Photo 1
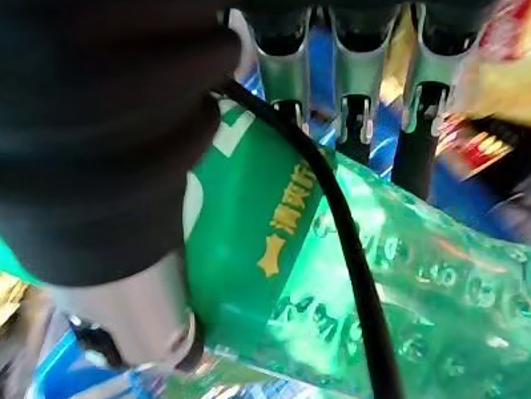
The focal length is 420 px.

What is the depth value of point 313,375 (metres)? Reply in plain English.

The depth of point 313,375 is 0.118 meters.

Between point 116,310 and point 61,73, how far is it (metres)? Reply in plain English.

In the real scene, point 61,73 and point 116,310 are separated by 0.048 meters, point to point.

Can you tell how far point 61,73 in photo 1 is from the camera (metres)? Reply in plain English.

The depth of point 61,73 in photo 1 is 0.048 meters.

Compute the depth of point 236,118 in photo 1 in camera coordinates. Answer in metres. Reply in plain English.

Looking through the camera, point 236,118 in photo 1 is about 0.115 meters away.

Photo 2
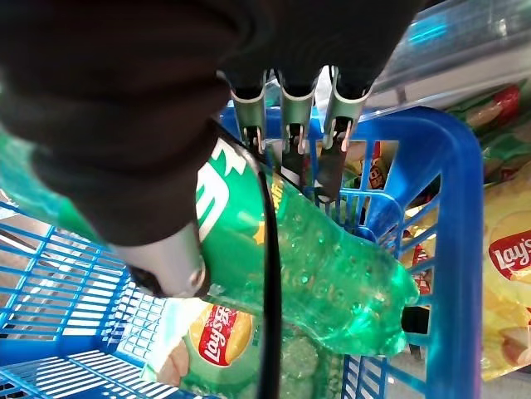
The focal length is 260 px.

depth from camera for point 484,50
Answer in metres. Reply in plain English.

Relative to the camera, point 484,50 sits at a depth of 0.142 meters.

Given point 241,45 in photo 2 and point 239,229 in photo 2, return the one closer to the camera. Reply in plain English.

Checking point 241,45 in photo 2 against point 239,229 in photo 2, the one with less depth is point 241,45 in photo 2.

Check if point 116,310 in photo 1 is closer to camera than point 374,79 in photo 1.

yes

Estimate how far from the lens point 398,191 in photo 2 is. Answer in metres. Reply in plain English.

The camera sees point 398,191 in photo 2 at a depth of 0.214 meters.

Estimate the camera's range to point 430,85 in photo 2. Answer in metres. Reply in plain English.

In camera coordinates, point 430,85 in photo 2 has a depth of 0.157 meters.

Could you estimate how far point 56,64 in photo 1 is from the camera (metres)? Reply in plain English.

Looking through the camera, point 56,64 in photo 1 is about 0.048 meters away.

